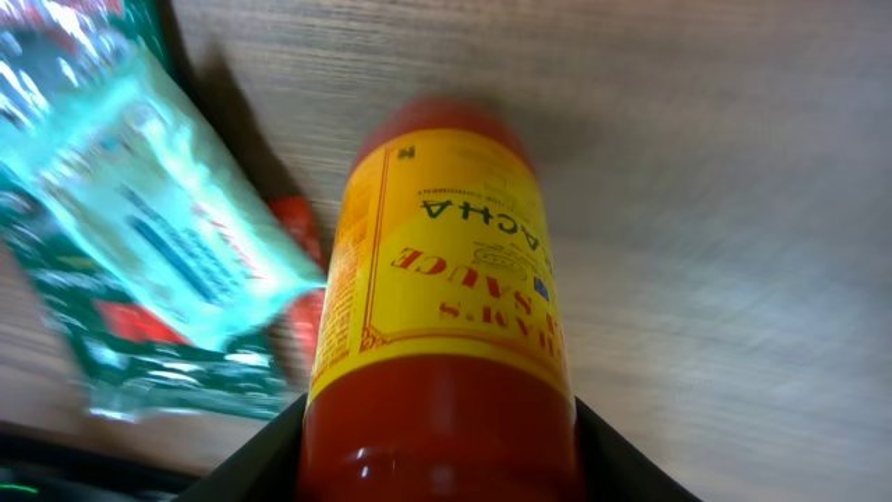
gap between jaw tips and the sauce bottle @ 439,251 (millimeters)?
The sauce bottle @ 439,251 is located 37mm from the end effector's fingertips.

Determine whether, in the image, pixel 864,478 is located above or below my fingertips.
In the image, pixel 864,478 is below the fingertips.

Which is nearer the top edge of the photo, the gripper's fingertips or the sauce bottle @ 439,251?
The sauce bottle @ 439,251 is closer to the top edge than the gripper's fingertips.

